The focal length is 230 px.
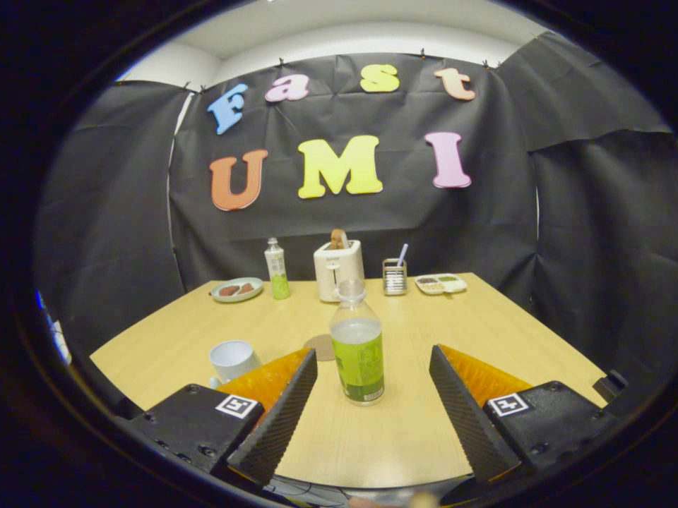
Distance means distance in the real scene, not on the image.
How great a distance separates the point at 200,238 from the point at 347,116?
0.919 m

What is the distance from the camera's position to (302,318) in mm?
546

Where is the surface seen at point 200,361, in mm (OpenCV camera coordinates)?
(-290, 237, 337)

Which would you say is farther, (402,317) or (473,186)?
(473,186)

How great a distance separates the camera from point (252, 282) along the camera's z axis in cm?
82.2

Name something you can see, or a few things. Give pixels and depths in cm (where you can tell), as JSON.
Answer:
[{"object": "counter", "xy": [199, 331], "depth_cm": 46.4}, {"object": "toaster", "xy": [338, 269], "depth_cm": 60.2}, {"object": "coaster", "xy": [322, 346], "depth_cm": 41.3}, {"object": "white cup", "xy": [232, 360]}, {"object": "bottle", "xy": [357, 342], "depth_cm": 20.6}, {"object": "plate", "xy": [237, 288], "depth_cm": 77.3}]

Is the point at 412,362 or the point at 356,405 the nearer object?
the point at 356,405

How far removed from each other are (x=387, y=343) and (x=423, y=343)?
6.9cm

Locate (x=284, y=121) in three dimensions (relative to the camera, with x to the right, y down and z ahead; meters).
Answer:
(-0.280, -0.691, 0.846)

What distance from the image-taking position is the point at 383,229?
2.770 ft

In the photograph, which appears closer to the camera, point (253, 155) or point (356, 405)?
point (356, 405)

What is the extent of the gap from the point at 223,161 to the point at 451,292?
113.7cm

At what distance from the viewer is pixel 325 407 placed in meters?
0.240

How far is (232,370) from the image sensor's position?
0.238 m

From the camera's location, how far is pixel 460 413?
2.59 inches

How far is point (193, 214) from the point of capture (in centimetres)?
94.5

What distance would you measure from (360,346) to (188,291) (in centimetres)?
117.8

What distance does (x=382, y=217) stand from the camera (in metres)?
0.842
